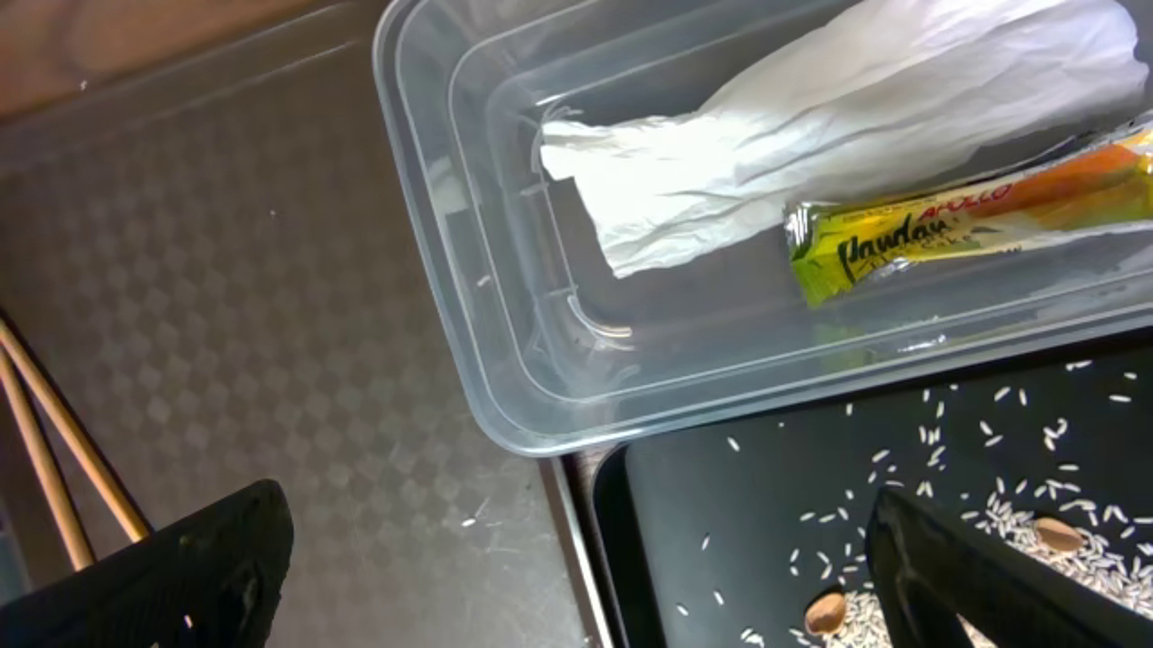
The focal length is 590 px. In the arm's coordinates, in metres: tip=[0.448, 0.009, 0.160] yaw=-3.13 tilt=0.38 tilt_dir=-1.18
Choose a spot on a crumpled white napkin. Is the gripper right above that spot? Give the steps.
Crumpled white napkin: pixel (813, 126)
Spot straight below the gripper: (607, 433)
Gap right in the image: about 0.068 m
Gap up in the image: about 0.099 m
Image right, in the arm's axes = (cos(yaw), sin(yaw)) = (cos(-3.13), sin(-3.13)) = (-1.000, -0.012)
Image up, in the arm's axes = (-sin(yaw), cos(yaw)) = (0.012, -1.000)
Move = gap right * image right + gap up * image up = 0.068 * (-1.000, -0.012) + 0.099 * (0.012, -1.000) = (-0.067, -0.100) m
Target = tip + move = (0.448, 0.009) + (-0.067, -0.100) = (0.381, -0.091) m
Distance to move = sqrt((-0.067)^2 + (-0.100)^2) = 0.120 m
Lined up (within 0.02 m)? 0.120 >= 0.02, so no
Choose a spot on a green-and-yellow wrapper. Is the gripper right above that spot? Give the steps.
Green-and-yellow wrapper: pixel (955, 206)
Spot straight below the gripper: (607, 433)
Gap right in the image: about 0.118 m
Gap up in the image: about 0.069 m
Image right, in the arm's axes = (cos(yaw), sin(yaw)) = (cos(-3.13), sin(-3.13)) = (-1.000, -0.012)
Image up, in the arm's axes = (-sin(yaw), cos(yaw)) = (0.012, -1.000)
Move = gap right * image right + gap up * image up = 0.118 * (-1.000, -0.012) + 0.069 * (0.012, -1.000) = (-0.117, -0.070) m
Target = tip + move = (0.448, 0.009) + (-0.117, -0.070) = (0.331, -0.061) m
Distance to move = sqrt((-0.117)^2 + (-0.070)^2) = 0.136 m
Lined up (within 0.02 m)? 0.136 >= 0.02, so no
